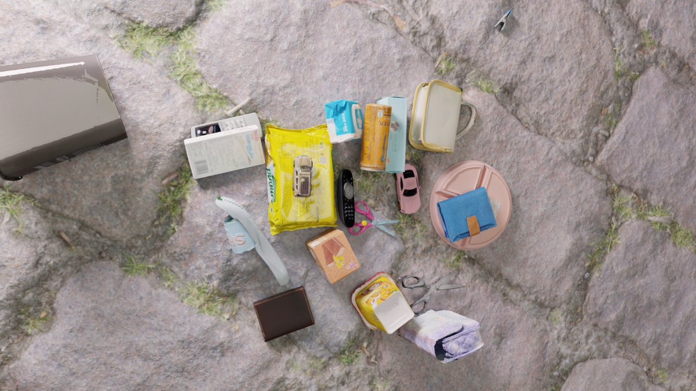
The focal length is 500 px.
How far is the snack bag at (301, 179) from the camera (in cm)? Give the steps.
Opposite edges: (270, 124), (276, 234)
Physical size across the line of sight ≈ 24.7 cm
Size in the image = √((276 - 270)² + (234 - 124)²) = 110 px
Depth = focal length × physical size / size in the image = 500 × 24.7 / 110 = 112.3 cm
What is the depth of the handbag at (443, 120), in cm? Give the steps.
Opposite edges: (441, 80), (441, 152)
Physical size across the line of sight ≈ 17.6 cm
Size in the image = 152 - 80 = 72 px
Depth = focal length × physical size / size in the image = 500 × 17.6 / 72 = 122.2 cm
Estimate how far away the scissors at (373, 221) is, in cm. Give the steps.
Opposite edges: (354, 221), (398, 221)
Physical size across the line of sight ≈ 10.6 cm
Size in the image = 398 - 354 = 44 px
Depth = focal length × physical size / size in the image = 500 × 10.6 / 44 = 120.5 cm
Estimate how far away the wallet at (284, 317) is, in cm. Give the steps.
Opposite edges: (258, 323), (309, 306)
Physical size across the line of sight ≈ 12.4 cm
Size in the image = √((309 - 258)² + (323 - 306)²) = 54 px
Depth = focal length × physical size / size in the image = 500 × 12.4 / 54 = 114.8 cm
